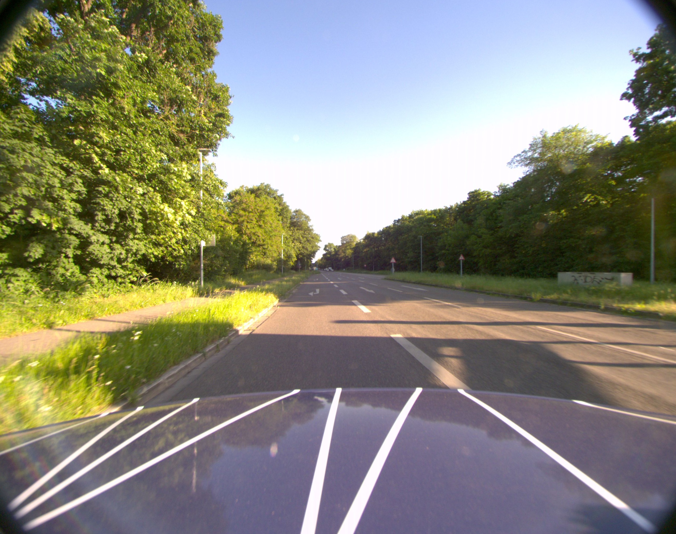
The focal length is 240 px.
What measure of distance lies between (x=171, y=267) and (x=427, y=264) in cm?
4836

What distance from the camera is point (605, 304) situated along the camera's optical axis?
25.5 feet

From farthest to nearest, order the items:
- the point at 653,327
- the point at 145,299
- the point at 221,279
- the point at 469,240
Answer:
the point at 469,240 > the point at 221,279 > the point at 145,299 > the point at 653,327

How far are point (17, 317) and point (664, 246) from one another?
1333 inches

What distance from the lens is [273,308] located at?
10531 millimetres

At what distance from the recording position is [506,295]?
11.2 m

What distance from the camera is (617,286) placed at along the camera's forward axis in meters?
9.16

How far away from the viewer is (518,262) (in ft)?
94.1

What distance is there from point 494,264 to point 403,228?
4263 centimetres

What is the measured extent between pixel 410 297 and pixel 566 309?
5.95m

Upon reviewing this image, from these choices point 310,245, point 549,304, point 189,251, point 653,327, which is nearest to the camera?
point 653,327

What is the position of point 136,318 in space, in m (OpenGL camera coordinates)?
(-6.62, -1.60, -7.76)

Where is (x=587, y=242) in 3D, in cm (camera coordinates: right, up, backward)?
(2283, 251, -2182)

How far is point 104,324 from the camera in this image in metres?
6.90

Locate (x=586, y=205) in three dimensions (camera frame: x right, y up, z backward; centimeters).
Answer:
(2674, 694, -2566)

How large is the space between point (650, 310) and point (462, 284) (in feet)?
26.9

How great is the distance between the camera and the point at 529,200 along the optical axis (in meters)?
26.8

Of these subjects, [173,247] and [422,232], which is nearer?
[173,247]

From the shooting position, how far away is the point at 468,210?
48361 mm

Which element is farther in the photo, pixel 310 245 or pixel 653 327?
pixel 310 245

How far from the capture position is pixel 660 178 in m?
15.9

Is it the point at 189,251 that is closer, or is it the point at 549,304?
the point at 549,304

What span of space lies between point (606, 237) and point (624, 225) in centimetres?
151
